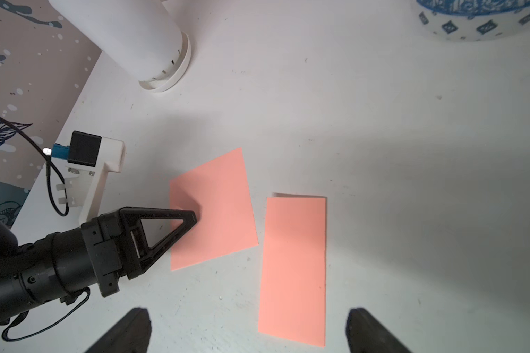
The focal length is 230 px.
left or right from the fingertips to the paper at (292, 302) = Right.
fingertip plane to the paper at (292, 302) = 3.3in.
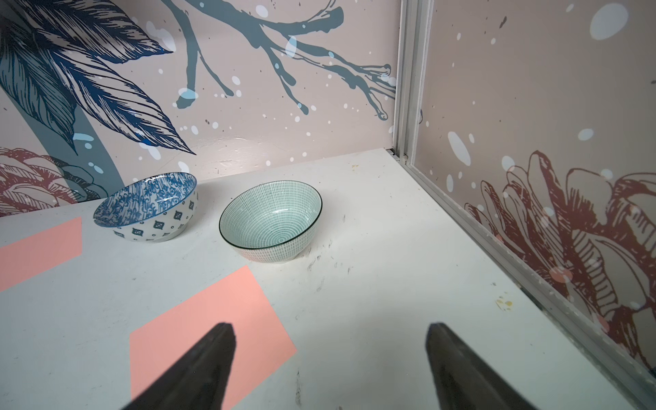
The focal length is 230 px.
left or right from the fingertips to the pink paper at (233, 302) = Left.
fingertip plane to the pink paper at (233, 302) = 4.2in.
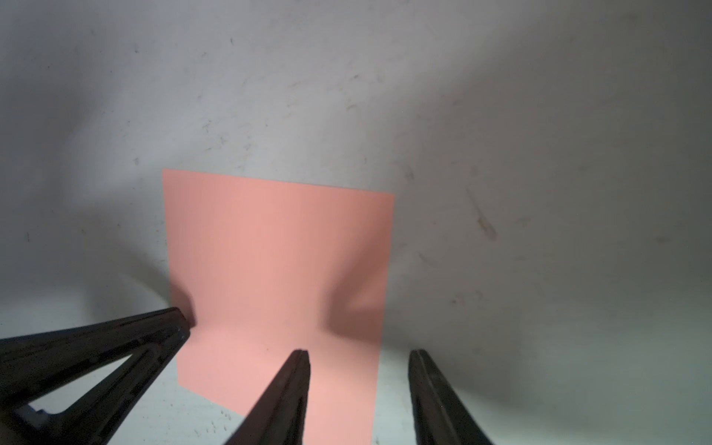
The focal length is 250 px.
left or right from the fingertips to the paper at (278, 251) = Left.
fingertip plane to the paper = 1.2in.
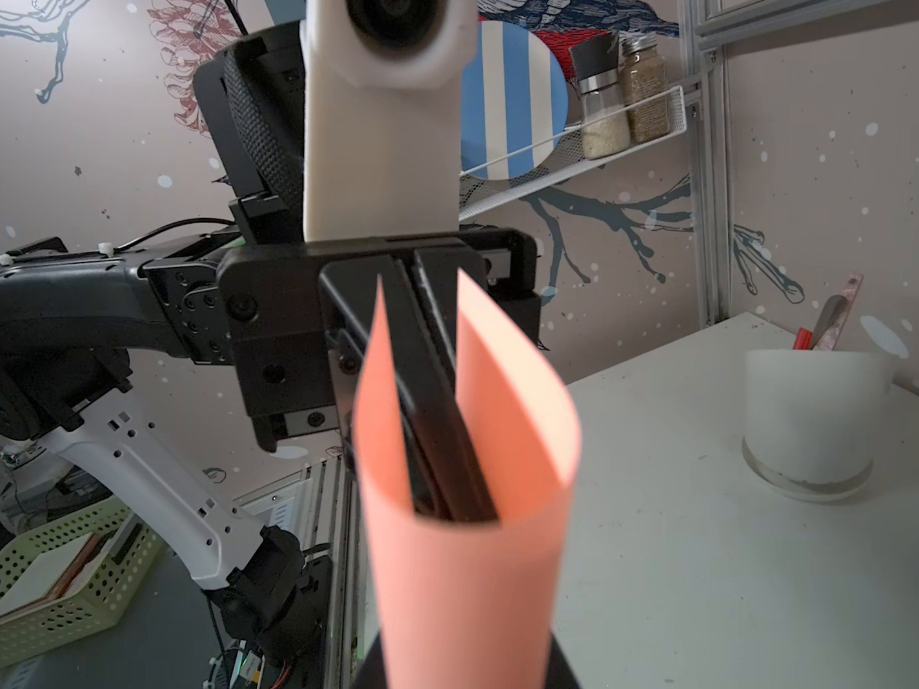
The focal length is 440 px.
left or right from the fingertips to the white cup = Right.
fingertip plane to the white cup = 11.0in.
